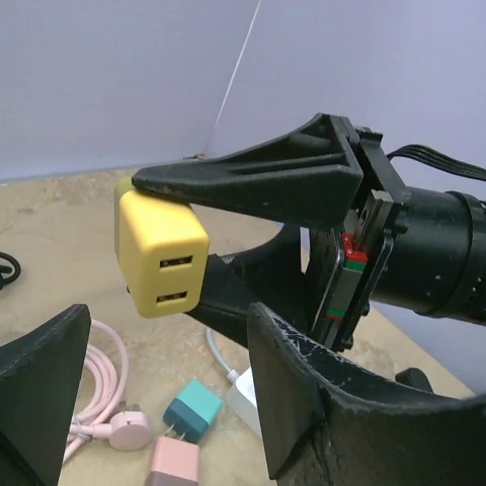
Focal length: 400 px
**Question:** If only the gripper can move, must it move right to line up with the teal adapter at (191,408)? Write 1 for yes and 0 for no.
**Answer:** 1

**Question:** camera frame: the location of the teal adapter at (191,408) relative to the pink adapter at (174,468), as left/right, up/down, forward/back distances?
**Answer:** Right: 1.5 cm, then up: 3.1 cm, then forward: 4.6 cm

